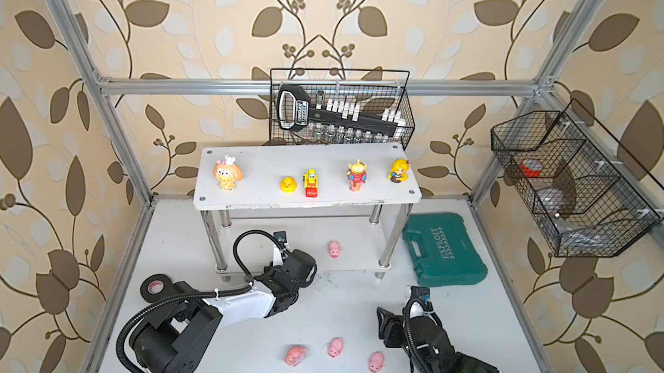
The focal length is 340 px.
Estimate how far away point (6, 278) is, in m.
0.660
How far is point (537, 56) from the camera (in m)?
0.878
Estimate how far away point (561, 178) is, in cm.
82.3
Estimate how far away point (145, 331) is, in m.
0.501
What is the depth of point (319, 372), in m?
0.846
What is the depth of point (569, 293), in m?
0.849
